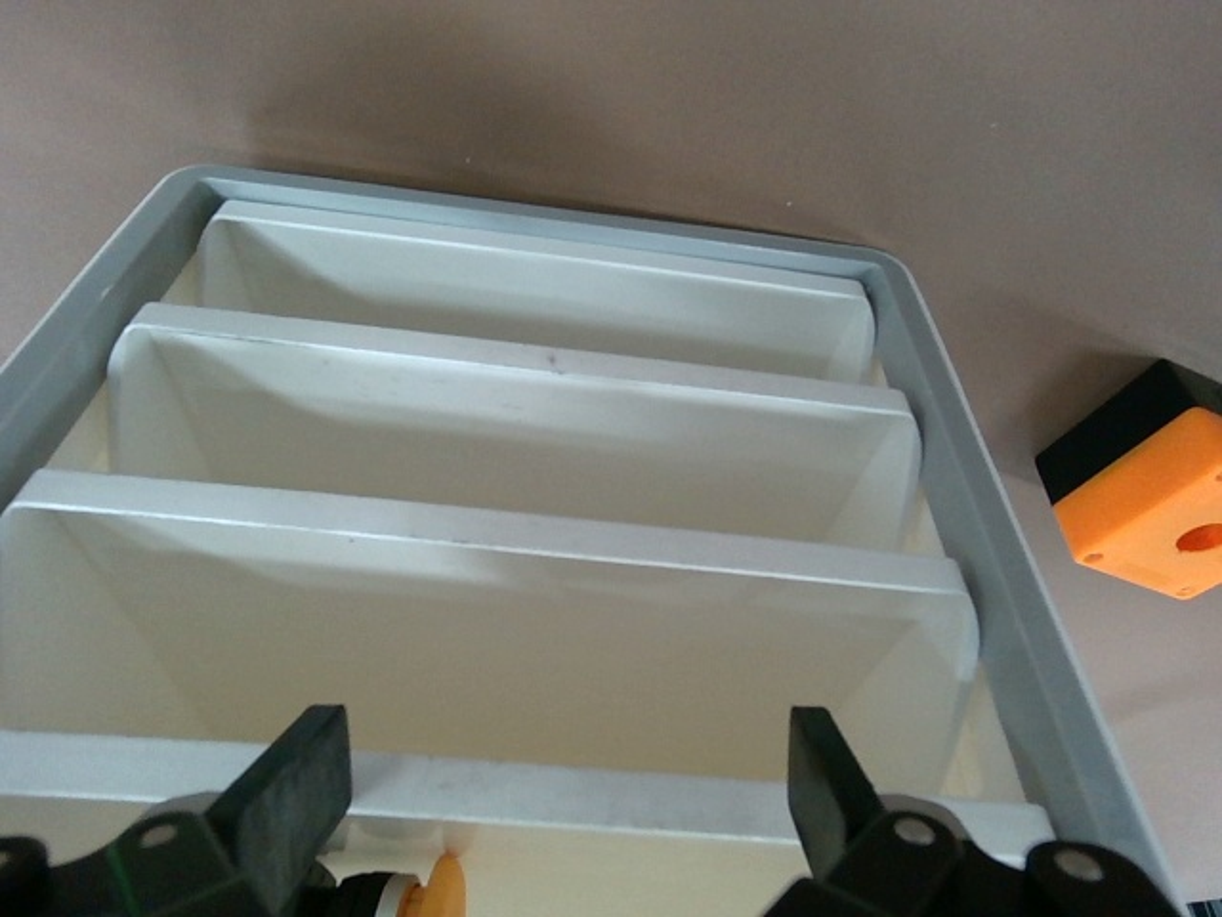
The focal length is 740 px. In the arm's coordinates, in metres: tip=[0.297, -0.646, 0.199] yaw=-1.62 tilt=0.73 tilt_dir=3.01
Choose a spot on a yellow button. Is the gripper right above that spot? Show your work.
Yellow button: pixel (445, 891)
Going straight down, the gripper lands at: (570, 746)
Offset right in the picture ≈ -0.028 m
Offset up in the picture ≈ -0.024 m
Picture right, in the arm's axes = (cos(yaw), sin(yaw)) = (cos(-1.62), sin(-1.62)) = (-0.049, -0.999)
Picture up, in the arm's axes = (-sin(yaw), cos(yaw)) = (0.999, -0.049)
Move = offset right * picture right + offset up * picture up = -0.028 * (-0.049, -0.999) + (-0.024) * (0.999, -0.049) = (-0.023, 0.029) m
New position = tip + move = (0.297, -0.646) + (-0.023, 0.029) = (0.274, -0.617) m
Length of the move = sqrt((-0.023)^2 + 0.029^2) = 0.037 m
Lined up (within 0.02 m)? 0.037 >= 0.02, so no
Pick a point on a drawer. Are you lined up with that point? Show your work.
Drawer: pixel (631, 799)
Going straight down, the gripper lands at: (570, 746)
Offset right in the picture ≈ 0.014 m
Offset up in the picture ≈ 0.005 m, after correcting for the viewing angle (in raw pixels, the point is below the landing spot)
Picture right, in the arm's axes = (cos(yaw), sin(yaw)) = (cos(-1.62), sin(-1.62)) = (-0.049, -0.999)
Picture up, in the arm's axes = (-sin(yaw), cos(yaw)) = (0.999, -0.049)
Move = offset right * picture right + offset up * picture up = 0.014 * (-0.049, -0.999) + 0.005 * (0.999, -0.049) = (0.004, -0.014) m
New position = tip + move = (0.297, -0.646) + (0.004, -0.014) = (0.301, -0.660) m
Length of the move = sqrt(0.004^2 + (-0.014)^2) = 0.015 m
Lined up (within 0.02 m)? 0.015 < 0.02, so yes
